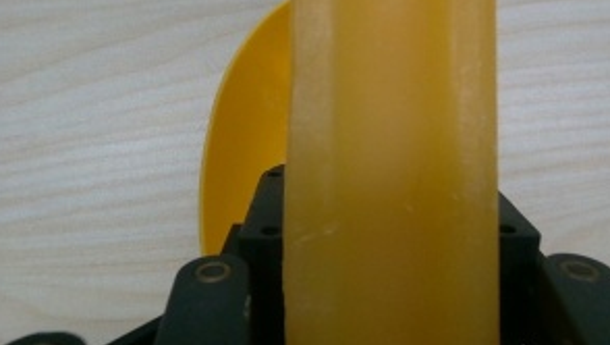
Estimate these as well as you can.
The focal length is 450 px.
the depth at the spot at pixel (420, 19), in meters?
0.063 meters.
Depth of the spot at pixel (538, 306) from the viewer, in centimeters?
7.0 centimeters.
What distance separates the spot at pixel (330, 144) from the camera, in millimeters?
66 millimeters.
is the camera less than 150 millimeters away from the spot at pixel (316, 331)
Yes.
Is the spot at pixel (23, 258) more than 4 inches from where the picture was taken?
Yes.
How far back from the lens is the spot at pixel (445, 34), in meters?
0.064 meters.
